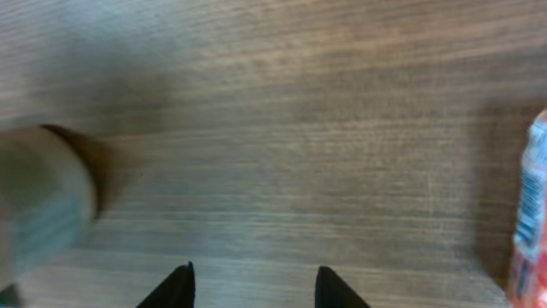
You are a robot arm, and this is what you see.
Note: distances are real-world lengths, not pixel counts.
Distance of pixel (9,200) relative to pixel (32,17)? Answer in a sentence.
As the crow flies, pixel (32,17) to pixel (9,200) is 0.086 m.
Please tell me the depth of pixel (32,17) as seen from the camera. Answer in a sentence.
From where the picture was taken, pixel (32,17) is about 0.148 m away.
I need to know which is nearer the camera, pixel (277,244) or pixel (258,74). Answer in a sentence.
Between pixel (277,244) and pixel (258,74), the one that comes first in depth is pixel (258,74).
Estimate the true distance between pixel (191,194) and pixel (277,244). Answer in a sentence.
The segment joining pixel (191,194) and pixel (277,244) has a length of 0.046 m.
Camera-to-pixel (95,7) range? Answer in a sentence.
Pixel (95,7) lies at roughly 0.139 m from the camera.
Pixel (191,194) or pixel (9,200): which one is farther away from the camera? Answer in a sentence.
In terms of distance to the camera, between pixel (191,194) and pixel (9,200) the larger belongs to pixel (191,194).
What's the range from the camera to pixel (49,233)? Answer in a sentence.
Judging by eye, pixel (49,233) is 0.139 m from the camera.
Between pixel (258,74) and pixel (49,233), how far is it? Answer in a sentence.
The distance of pixel (49,233) from pixel (258,74) is about 0.114 m.
